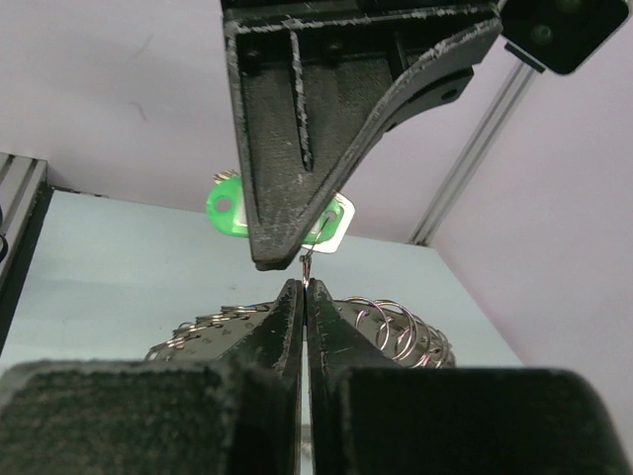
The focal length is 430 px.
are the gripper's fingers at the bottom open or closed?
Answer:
closed, tips together
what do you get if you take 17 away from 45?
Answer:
45 minus 17 is 28.
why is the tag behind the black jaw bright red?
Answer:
it's not red, it's green and white
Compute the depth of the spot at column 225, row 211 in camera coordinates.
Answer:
~155 mm
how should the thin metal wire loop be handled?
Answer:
pinch it gently so it doesn't bend
